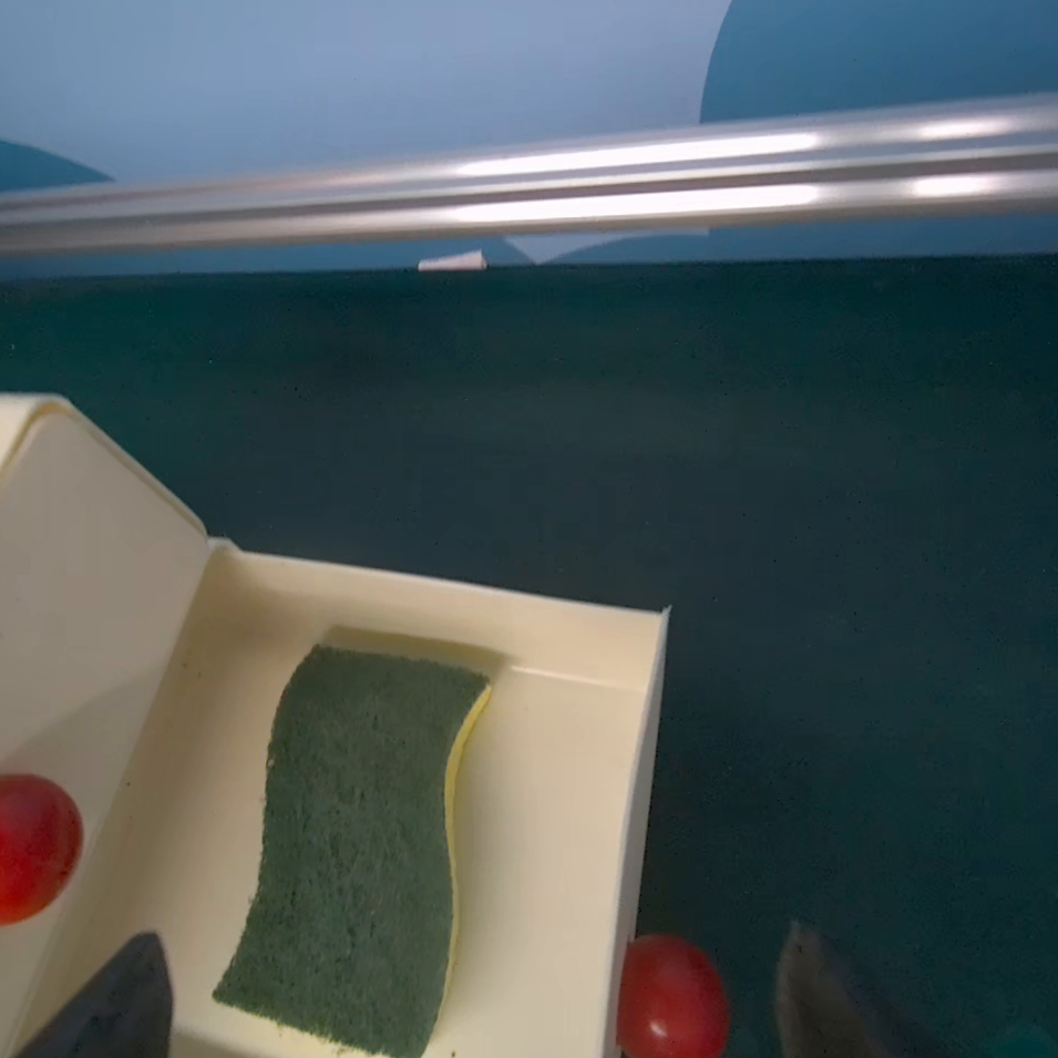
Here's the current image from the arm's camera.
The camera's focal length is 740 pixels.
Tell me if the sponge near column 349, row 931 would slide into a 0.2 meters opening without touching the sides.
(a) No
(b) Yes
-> b
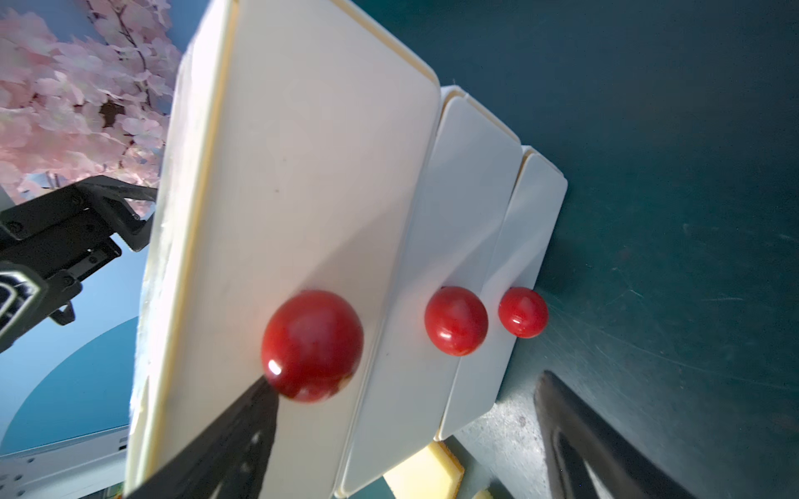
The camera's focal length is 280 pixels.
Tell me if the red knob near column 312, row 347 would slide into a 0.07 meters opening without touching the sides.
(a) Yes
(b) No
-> a
